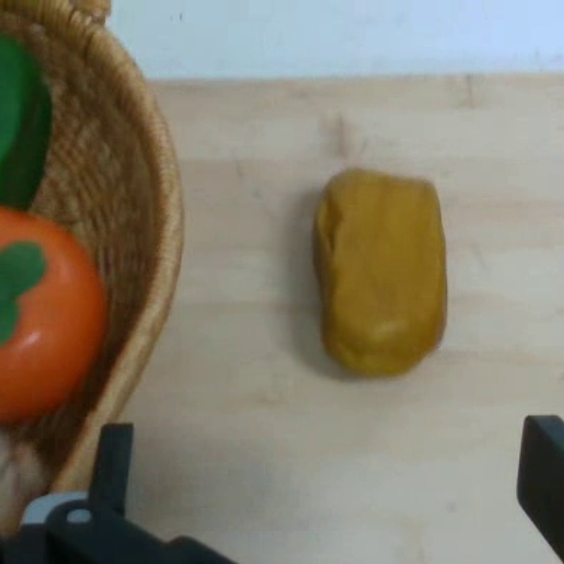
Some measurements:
Q1. If the frame stays fixed, which way must the picture move to put the yellow-brown potato in the centre, right or left?
A1. left

Q2. If you kept only the pixel columns with index above width / 2, would the yellow-brown potato still be visible?
A2. yes

